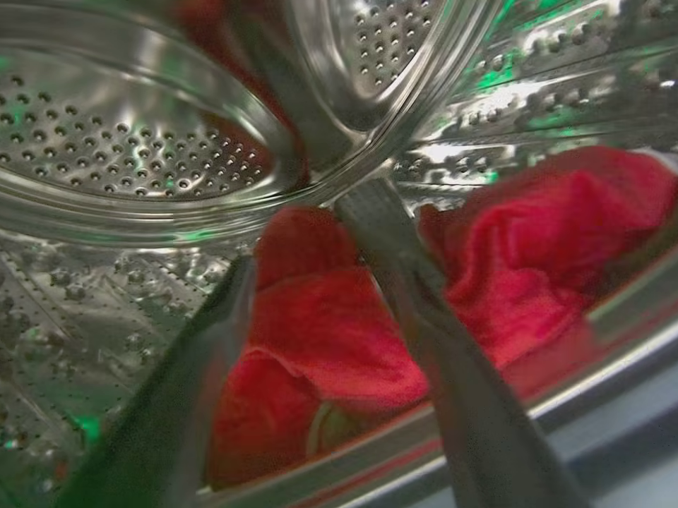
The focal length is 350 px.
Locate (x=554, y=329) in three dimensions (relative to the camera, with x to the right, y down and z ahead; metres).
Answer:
(0.111, 0.039, 0.184)

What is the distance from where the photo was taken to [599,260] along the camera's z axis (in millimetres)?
189

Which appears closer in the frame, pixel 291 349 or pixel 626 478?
pixel 626 478

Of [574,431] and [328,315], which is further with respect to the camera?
[328,315]

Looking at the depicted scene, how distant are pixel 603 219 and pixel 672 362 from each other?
0.080 metres

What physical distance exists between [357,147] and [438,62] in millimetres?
118

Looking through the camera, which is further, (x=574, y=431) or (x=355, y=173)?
(x=355, y=173)

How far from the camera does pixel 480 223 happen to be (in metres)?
0.208

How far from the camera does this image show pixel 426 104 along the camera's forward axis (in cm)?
37.6

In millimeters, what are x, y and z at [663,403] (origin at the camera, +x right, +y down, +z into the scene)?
(132, 61, 142)

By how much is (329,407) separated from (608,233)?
0.592 ft

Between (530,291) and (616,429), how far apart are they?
0.231 feet

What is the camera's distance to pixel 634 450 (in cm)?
14.1

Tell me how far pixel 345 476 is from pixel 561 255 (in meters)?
0.163

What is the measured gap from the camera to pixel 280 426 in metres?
0.189

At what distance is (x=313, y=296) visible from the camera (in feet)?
0.753

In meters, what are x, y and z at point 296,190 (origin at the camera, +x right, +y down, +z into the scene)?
(-0.050, -0.074, 0.404)

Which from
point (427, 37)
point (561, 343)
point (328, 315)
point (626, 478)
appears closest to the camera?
point (626, 478)

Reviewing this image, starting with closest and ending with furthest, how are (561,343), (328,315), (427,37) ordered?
1. (561,343)
2. (328,315)
3. (427,37)

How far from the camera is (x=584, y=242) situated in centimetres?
19.4

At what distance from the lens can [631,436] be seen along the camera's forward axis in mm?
144

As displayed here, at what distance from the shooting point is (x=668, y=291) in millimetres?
155
